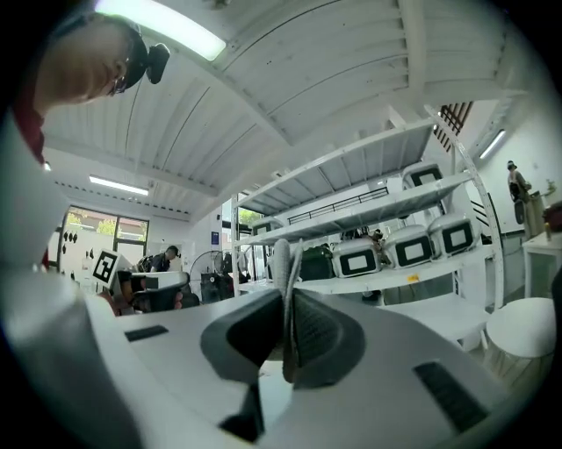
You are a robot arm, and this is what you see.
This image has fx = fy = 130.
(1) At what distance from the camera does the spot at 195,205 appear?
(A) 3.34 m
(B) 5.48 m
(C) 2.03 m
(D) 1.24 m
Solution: A
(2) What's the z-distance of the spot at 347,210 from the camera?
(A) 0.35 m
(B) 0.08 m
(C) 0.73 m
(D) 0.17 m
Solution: C
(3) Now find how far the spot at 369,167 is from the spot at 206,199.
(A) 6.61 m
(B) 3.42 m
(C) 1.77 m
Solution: B
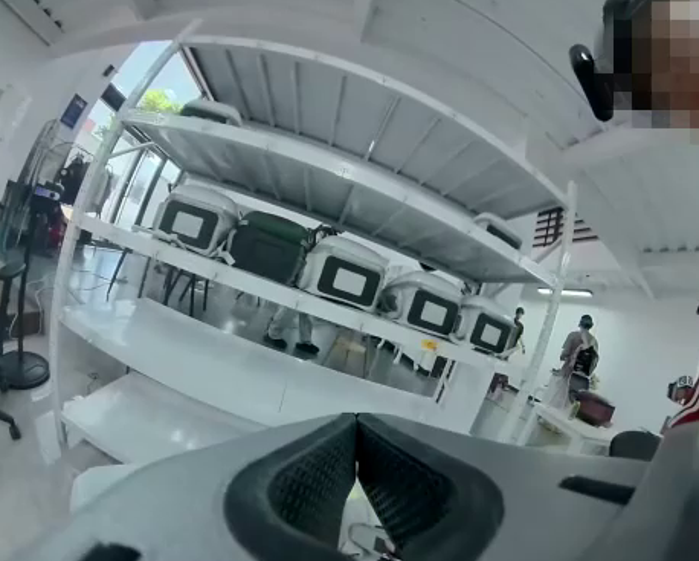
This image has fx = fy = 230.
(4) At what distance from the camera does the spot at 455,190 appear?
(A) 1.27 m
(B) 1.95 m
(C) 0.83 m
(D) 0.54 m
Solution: A
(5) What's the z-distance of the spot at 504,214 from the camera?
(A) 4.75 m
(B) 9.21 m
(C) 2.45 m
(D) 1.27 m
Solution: D
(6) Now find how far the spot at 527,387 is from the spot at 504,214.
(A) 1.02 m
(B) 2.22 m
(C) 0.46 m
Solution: A
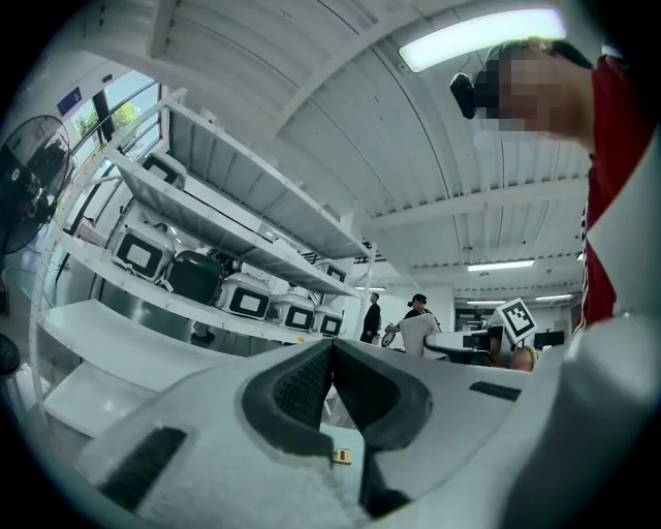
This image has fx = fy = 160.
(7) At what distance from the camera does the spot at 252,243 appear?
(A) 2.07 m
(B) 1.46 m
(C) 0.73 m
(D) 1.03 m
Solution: C
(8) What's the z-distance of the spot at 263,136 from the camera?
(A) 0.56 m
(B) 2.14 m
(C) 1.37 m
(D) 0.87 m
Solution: C
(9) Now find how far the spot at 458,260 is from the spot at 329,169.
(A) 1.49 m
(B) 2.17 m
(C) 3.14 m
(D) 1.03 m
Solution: C
